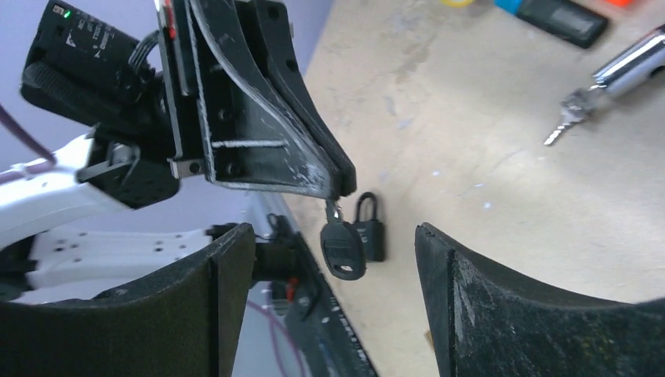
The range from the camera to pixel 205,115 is 18 centimeters.
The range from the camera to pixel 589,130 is 25 centimeters.
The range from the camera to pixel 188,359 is 8 centimeters.
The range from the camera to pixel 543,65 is 29 centimeters.
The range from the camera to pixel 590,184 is 24 centimeters.
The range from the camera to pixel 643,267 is 21 centimeters.
